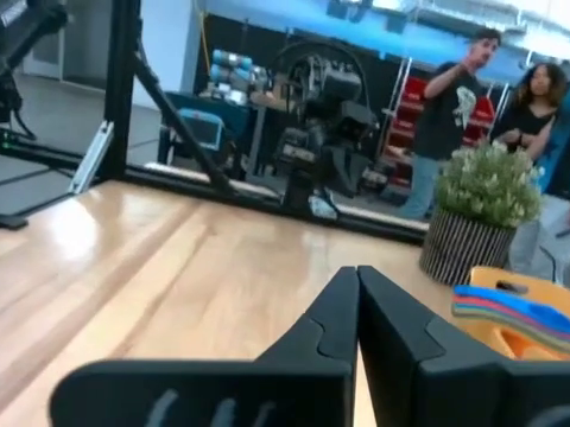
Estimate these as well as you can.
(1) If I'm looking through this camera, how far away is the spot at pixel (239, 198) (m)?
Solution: 0.760 metres
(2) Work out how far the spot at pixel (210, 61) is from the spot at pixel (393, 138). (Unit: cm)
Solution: 233.1 centimetres
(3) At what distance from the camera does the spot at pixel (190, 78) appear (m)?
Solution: 5.123 metres
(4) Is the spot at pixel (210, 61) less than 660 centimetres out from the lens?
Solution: Yes
